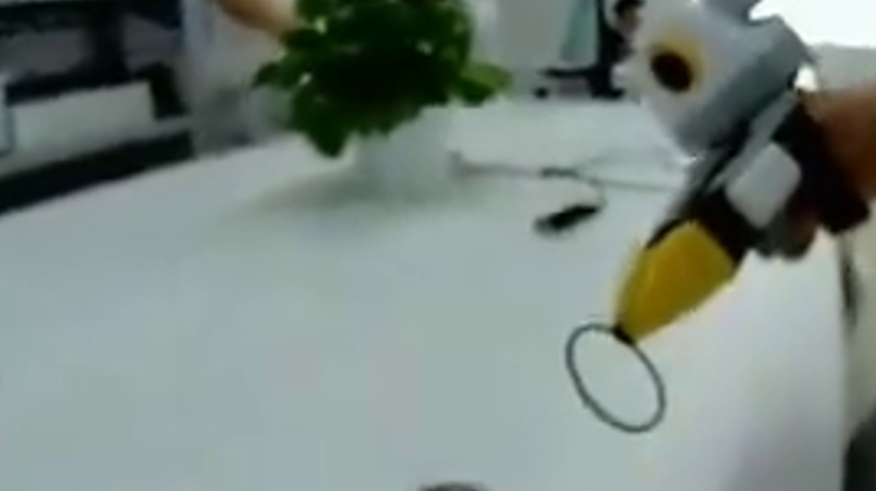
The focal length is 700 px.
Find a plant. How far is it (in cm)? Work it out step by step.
Location: (370, 63)
Endpoints: (280, 88), (467, 20)
Apparent size = sqrt((467 - 280)^2 + (88 - 20)^2) = 199 px
Actual size: about 27.8 cm
Depth = focal length * actual size / apparent size = 700 * 27.8 / 199 = 97.8 cm
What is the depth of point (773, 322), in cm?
53.5
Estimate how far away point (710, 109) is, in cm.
30.9
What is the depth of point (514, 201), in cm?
95.3
